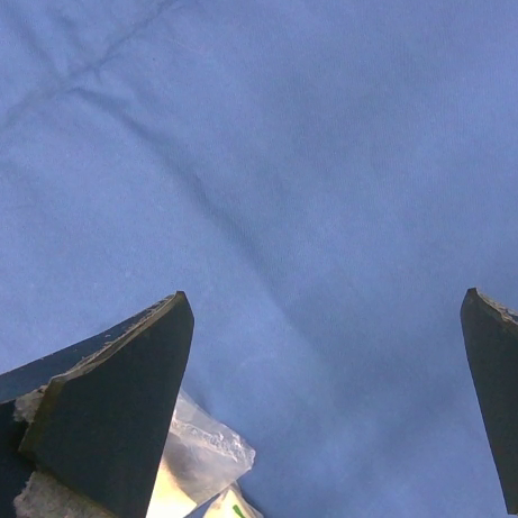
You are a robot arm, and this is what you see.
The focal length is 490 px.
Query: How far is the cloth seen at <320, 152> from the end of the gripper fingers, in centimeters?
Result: 11.6
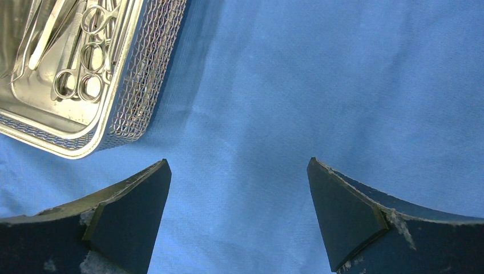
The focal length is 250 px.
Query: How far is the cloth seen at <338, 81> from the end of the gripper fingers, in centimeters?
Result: 11.5
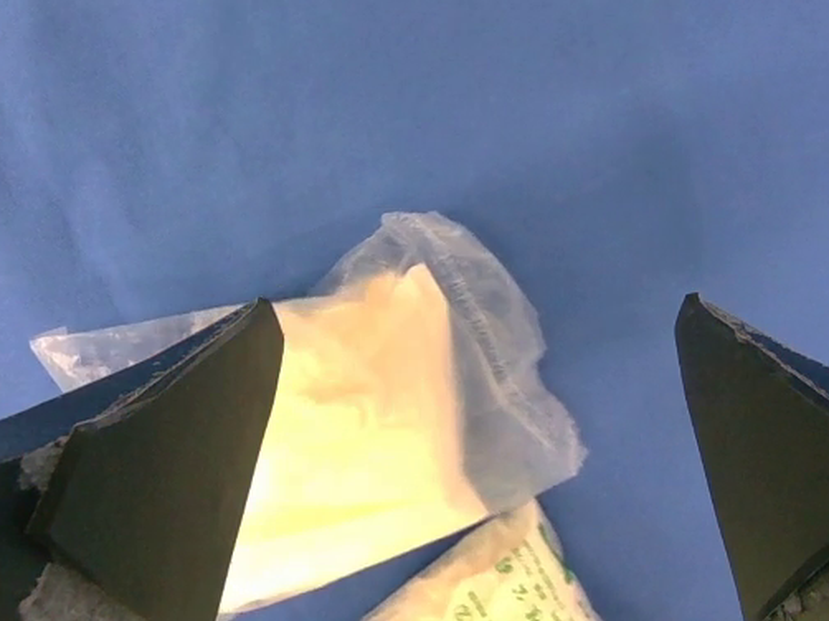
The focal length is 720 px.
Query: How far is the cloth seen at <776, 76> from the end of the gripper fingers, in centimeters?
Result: 11.7
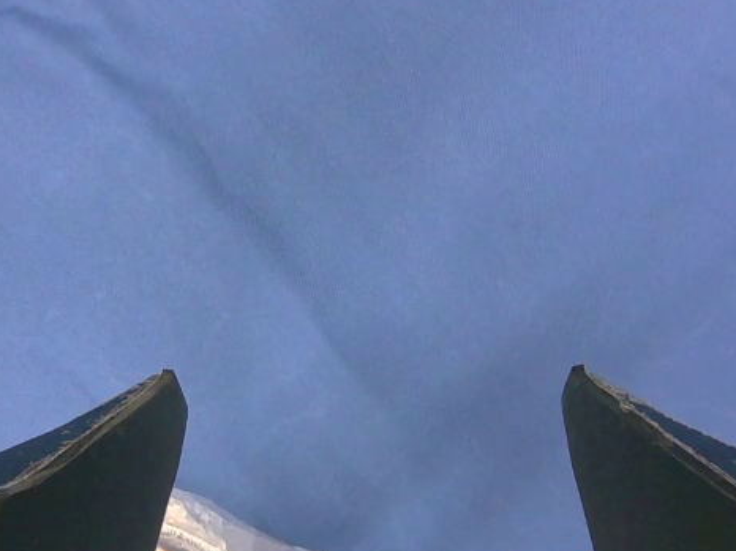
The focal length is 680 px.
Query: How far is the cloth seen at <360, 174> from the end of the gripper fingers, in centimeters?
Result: 10.1
